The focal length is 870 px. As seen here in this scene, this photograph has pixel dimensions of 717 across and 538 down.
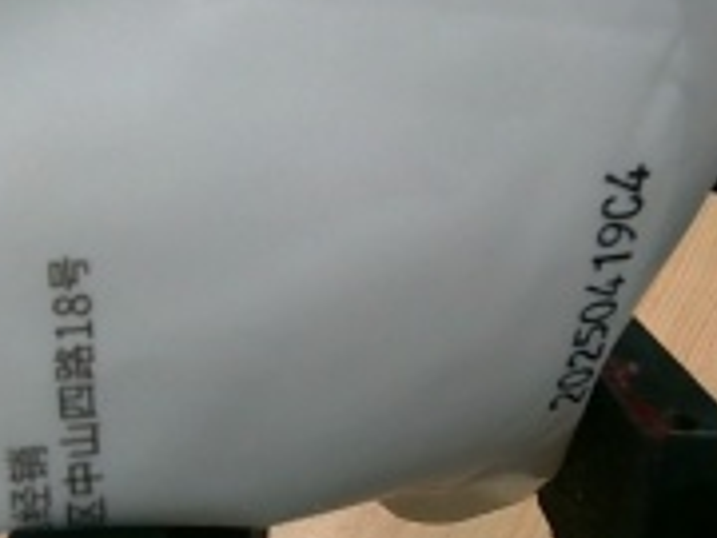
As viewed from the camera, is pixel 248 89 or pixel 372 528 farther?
pixel 372 528

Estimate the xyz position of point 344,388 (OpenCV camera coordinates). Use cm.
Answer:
(-0.1, 0.9, 6.2)

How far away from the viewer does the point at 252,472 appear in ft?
0.21

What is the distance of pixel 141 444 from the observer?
0.06 metres

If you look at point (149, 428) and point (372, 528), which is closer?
point (149, 428)

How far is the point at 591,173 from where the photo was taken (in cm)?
6.3

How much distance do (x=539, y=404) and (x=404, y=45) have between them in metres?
0.03

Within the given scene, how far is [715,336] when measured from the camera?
293 millimetres

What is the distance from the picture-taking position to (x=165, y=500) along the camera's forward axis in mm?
62

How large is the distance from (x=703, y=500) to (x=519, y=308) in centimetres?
2.4

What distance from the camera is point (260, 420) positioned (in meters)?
0.06

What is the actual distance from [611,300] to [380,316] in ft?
0.06

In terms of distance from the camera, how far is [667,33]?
0.06m

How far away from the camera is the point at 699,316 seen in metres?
0.30

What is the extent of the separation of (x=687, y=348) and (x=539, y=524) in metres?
0.10

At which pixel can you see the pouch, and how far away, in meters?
(133, 169), 0.055 meters

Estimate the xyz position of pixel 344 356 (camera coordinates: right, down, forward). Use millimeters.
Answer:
(-1, 6, 61)
